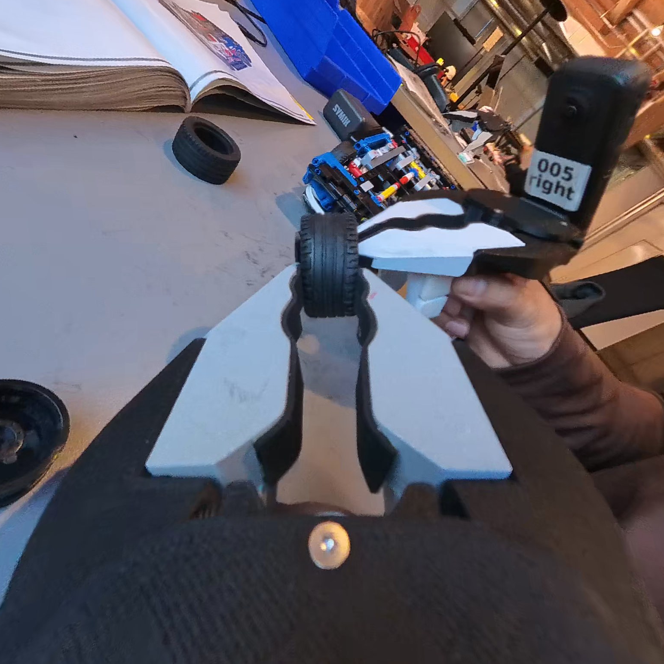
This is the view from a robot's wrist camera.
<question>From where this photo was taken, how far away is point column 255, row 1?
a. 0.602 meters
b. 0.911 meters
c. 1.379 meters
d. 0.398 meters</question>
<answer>a. 0.602 meters</answer>
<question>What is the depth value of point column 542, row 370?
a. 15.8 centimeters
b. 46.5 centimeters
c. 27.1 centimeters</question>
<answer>c. 27.1 centimeters</answer>
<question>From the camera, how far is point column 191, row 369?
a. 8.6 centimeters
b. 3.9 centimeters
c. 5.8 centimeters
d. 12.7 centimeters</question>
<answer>a. 8.6 centimeters</answer>
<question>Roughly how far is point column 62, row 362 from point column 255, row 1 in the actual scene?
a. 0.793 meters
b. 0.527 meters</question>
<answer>a. 0.793 meters</answer>
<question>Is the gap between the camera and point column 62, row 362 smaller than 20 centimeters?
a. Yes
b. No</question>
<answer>a. Yes</answer>
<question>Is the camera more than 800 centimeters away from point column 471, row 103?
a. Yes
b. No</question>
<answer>b. No</answer>
